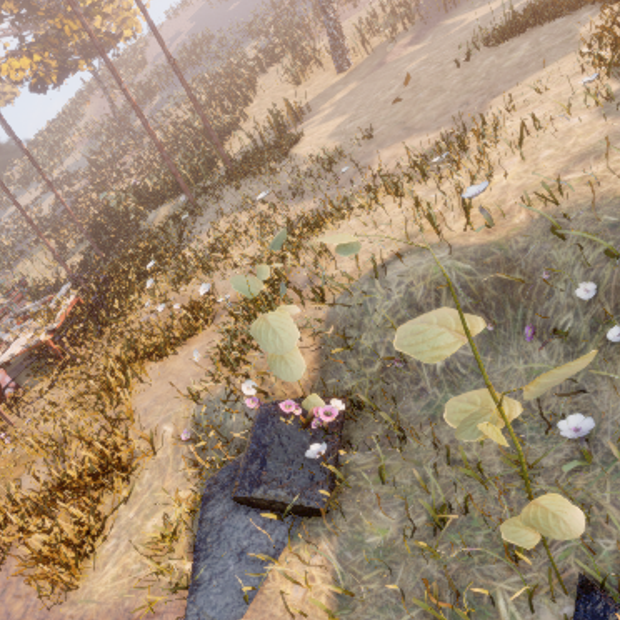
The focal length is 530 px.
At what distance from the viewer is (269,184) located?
49.0 feet

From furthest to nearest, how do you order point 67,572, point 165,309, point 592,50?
point 165,309
point 592,50
point 67,572

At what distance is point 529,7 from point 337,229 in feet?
29.9

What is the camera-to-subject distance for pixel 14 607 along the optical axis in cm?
533

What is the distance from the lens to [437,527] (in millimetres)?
3829

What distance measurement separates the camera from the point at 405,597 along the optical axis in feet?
11.3

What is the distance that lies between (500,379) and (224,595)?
303cm

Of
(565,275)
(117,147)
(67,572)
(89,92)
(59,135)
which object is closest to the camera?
(565,275)

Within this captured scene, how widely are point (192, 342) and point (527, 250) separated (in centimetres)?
611

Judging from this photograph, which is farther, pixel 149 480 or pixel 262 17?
pixel 262 17

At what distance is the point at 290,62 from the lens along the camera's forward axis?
30.9 m

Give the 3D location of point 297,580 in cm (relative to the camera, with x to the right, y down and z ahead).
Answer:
(-10, 214, 395)

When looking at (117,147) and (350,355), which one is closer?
(350,355)

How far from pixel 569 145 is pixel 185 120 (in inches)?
1257

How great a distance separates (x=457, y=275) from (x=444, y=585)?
2804 millimetres

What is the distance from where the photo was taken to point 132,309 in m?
12.3

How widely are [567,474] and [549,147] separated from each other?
4024 mm

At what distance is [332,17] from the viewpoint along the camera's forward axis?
25.0 meters

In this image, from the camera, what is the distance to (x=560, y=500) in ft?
8.49

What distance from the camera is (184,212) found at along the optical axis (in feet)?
53.2

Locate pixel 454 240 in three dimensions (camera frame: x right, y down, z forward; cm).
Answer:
(140, -64, 550)

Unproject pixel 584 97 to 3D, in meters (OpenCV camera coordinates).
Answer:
(3.43, -2.61, 7.42)

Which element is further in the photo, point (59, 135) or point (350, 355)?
point (59, 135)
